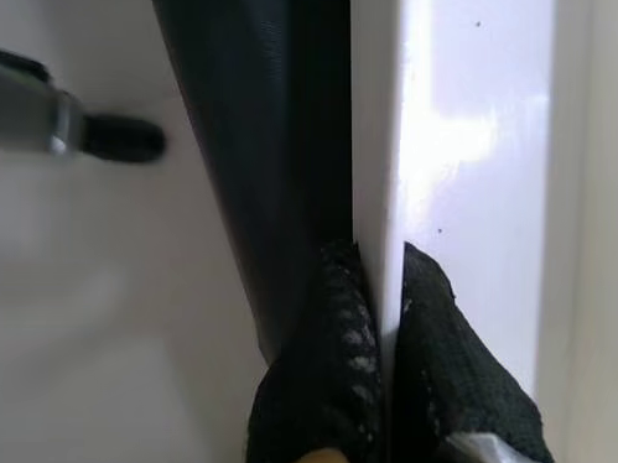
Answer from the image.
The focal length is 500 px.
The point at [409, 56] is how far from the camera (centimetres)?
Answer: It's roughly 6.3 centimetres from the lens.
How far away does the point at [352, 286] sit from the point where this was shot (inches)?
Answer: Roughly 2.7 inches from the viewpoint.
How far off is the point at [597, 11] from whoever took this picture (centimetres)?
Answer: That's 15.8 centimetres.
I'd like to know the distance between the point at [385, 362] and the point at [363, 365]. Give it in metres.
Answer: My estimate is 0.010 metres.
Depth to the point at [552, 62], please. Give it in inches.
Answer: It's about 5.8 inches away.
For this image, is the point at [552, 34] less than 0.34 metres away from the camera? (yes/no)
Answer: Yes
